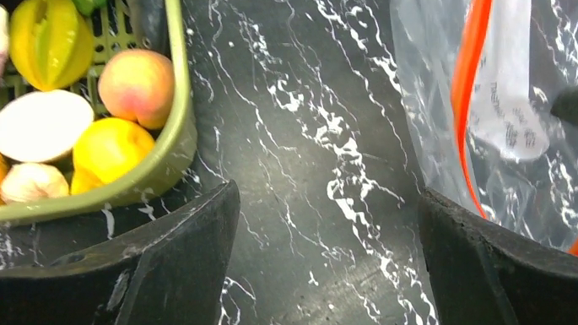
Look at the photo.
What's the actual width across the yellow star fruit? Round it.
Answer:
about 3 inches
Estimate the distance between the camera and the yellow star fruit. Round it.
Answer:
about 13 inches
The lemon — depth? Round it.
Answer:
about 12 inches
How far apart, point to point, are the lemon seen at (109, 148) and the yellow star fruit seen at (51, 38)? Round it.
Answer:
about 5 inches
